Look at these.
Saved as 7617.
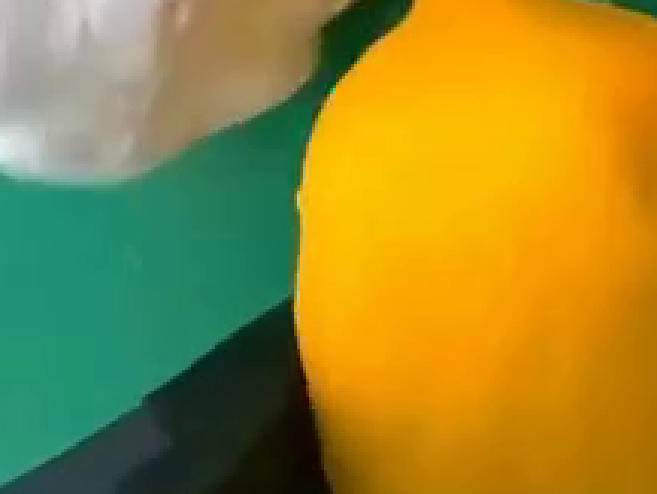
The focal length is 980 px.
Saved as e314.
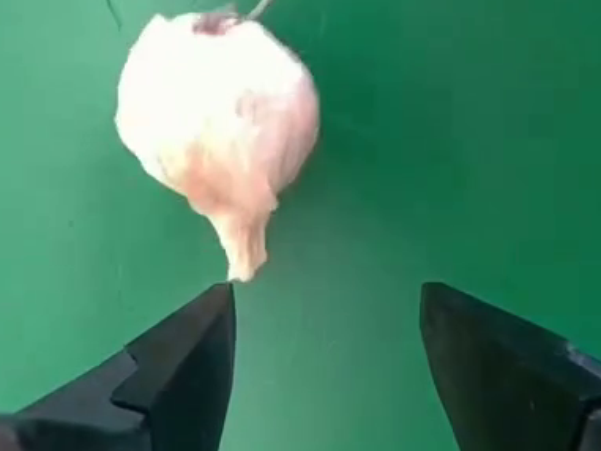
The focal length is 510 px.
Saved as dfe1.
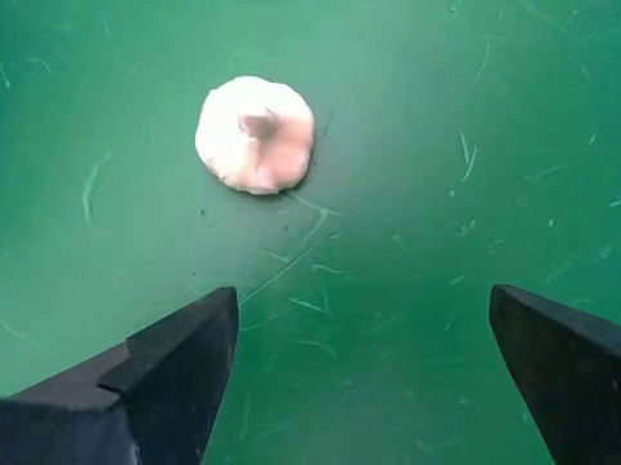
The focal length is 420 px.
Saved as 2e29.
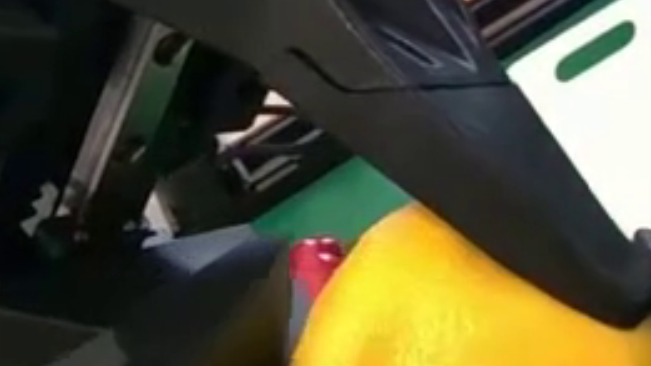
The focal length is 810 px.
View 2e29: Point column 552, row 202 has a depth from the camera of 89 millimeters.
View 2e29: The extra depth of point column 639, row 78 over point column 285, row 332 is 332 millimeters.
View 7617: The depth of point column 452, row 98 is 78 millimeters.
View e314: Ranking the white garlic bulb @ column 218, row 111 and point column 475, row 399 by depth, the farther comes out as the white garlic bulb @ column 218, row 111.
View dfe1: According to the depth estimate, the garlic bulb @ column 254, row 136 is 123 millimeters from the camera.
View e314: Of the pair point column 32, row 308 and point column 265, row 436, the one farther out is point column 265, row 436.
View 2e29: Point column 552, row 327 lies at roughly 85 millimeters from the camera.
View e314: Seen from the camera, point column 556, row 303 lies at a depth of 181 millimeters.
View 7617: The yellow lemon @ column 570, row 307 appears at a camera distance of 72 millimeters.
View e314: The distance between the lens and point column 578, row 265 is 177 millimeters.
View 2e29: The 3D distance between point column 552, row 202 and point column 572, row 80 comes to 395 millimeters.
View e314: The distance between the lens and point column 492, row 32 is 150 millimeters.
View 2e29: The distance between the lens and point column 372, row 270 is 91 millimeters.
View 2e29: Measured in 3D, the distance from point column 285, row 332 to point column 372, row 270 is 13 millimeters.
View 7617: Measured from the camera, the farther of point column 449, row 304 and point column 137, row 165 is point column 137, row 165.
